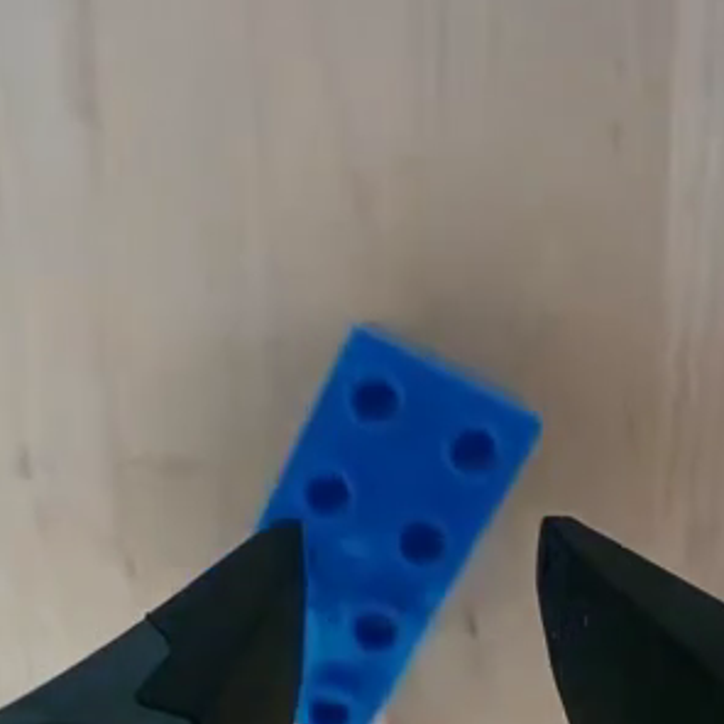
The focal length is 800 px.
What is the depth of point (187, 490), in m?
0.14
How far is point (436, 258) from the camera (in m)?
0.13
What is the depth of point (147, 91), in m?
0.13
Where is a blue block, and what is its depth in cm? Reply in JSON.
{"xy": [414, 443], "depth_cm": 11.3}
